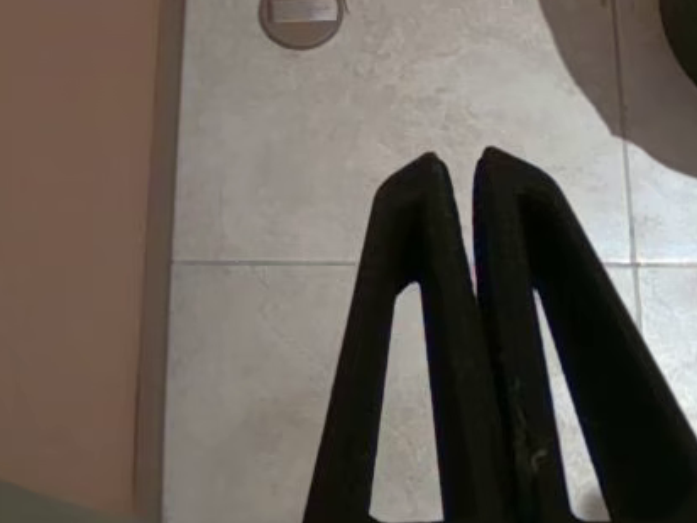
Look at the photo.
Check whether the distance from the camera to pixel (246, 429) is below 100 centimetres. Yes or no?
yes
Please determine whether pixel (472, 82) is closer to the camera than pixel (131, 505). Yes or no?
no
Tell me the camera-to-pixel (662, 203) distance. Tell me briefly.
Pixel (662, 203) is at a depth of 74.0 centimetres.
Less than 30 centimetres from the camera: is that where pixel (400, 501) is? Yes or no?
no
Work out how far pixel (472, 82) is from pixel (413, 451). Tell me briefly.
Measured in 3D, the distance from pixel (472, 82) to pixel (413, 451) is 25.8 centimetres.
